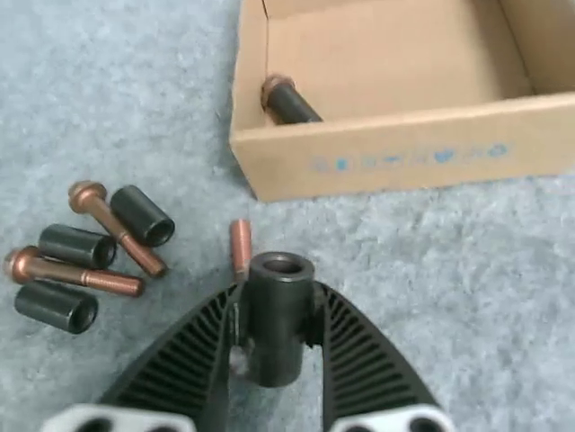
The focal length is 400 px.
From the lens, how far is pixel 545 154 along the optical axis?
0.18m

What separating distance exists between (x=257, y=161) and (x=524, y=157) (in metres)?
0.12

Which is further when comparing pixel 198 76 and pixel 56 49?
pixel 56 49

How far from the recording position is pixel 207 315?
10.2 cm

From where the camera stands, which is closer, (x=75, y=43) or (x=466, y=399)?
(x=466, y=399)

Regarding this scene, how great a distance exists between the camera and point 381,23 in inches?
10.13

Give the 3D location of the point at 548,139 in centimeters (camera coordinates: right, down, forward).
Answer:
(10.4, -3.2, 16.9)

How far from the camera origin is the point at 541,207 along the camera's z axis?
0.19 meters

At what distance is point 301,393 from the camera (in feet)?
0.55

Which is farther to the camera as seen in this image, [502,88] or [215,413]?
[502,88]

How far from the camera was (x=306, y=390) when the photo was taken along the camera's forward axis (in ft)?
0.55

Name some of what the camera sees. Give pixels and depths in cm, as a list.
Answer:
- cardboard box (395, 149): 17.3 cm
- loose bolt (240, 246): 19.6 cm
- black sleeve (279, 316): 11.0 cm

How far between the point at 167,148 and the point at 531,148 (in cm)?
19.0

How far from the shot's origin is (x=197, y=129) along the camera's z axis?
245 mm

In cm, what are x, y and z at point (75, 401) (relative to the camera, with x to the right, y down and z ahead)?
(-9.9, 8.2, 18.0)

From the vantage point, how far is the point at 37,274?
0.20 metres

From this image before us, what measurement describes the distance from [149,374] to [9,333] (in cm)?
16.8

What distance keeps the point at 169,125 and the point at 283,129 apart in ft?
0.37
